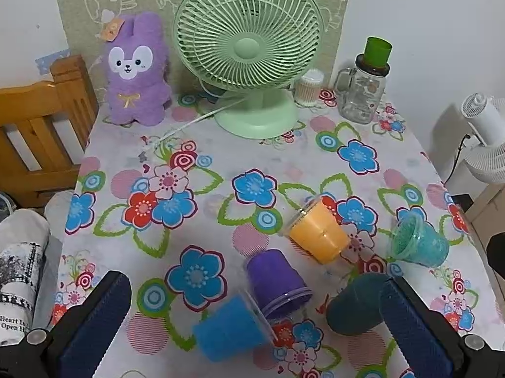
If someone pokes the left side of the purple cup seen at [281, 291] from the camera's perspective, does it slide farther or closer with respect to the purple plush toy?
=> Farther
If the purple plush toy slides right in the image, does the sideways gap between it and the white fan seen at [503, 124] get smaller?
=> Yes
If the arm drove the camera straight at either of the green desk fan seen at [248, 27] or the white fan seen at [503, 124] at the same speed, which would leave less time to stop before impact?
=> The green desk fan
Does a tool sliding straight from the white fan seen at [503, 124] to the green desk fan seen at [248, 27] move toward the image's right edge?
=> No
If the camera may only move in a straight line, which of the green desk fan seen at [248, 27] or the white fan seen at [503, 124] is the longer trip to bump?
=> The white fan
